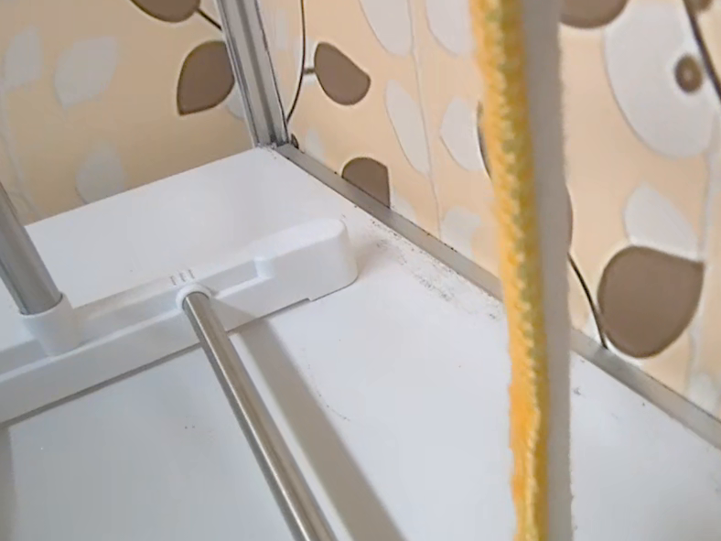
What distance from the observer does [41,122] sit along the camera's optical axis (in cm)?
70.3

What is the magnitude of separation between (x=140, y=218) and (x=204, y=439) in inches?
12.30

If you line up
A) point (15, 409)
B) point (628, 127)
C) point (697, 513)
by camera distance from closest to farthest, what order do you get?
point (697, 513) → point (628, 127) → point (15, 409)

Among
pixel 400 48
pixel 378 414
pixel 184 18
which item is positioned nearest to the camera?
pixel 378 414

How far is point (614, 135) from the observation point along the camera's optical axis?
32.6 centimetres

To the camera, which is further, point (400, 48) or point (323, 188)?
point (323, 188)

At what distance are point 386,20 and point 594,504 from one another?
36.3cm

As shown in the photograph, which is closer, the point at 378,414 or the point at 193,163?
the point at 378,414

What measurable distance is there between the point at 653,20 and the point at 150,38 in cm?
56.6

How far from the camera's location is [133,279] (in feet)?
1.834

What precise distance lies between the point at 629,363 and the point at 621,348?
10mm

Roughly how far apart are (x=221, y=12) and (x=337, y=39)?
0.651 ft

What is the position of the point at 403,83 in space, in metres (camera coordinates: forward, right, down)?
(0.497, 0.039, -0.136)

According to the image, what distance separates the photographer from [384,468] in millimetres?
351

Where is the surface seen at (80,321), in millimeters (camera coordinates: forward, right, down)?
(437, -169, 32)

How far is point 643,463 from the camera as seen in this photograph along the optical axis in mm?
315

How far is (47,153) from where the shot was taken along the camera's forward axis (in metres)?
0.715

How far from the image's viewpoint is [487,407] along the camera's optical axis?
1.223 feet

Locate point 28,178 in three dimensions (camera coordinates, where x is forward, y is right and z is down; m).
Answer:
(0.716, -0.320, -0.084)

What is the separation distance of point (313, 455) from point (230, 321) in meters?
0.135

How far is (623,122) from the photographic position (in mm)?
317

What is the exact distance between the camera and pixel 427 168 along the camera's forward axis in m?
0.504
